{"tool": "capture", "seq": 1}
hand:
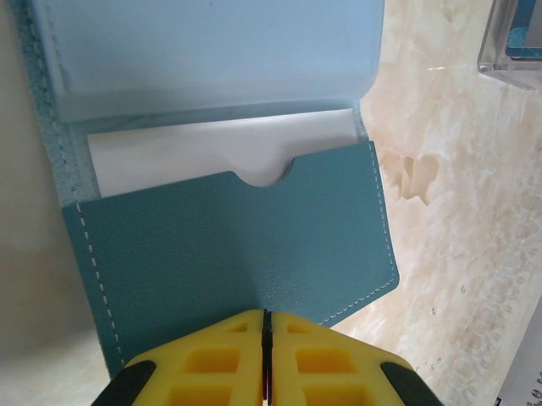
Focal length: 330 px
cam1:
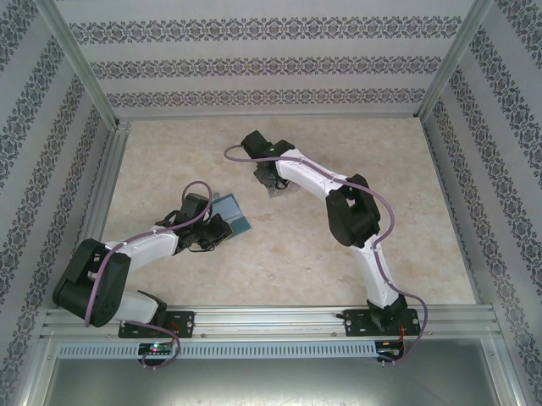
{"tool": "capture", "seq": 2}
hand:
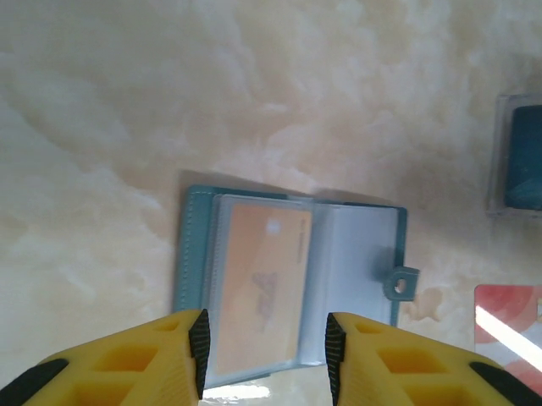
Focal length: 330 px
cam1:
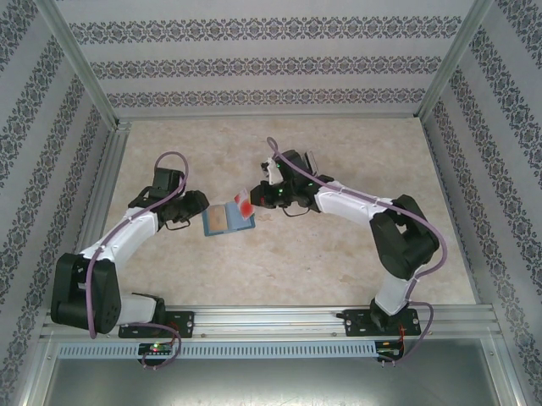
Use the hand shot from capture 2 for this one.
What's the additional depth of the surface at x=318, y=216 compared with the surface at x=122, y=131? 46 millimeters
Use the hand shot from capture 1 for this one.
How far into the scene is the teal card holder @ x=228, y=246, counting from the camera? 93 millimeters
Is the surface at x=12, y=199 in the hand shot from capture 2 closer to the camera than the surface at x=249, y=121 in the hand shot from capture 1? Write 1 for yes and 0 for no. 0
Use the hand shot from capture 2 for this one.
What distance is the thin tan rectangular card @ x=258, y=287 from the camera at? 177 millimeters
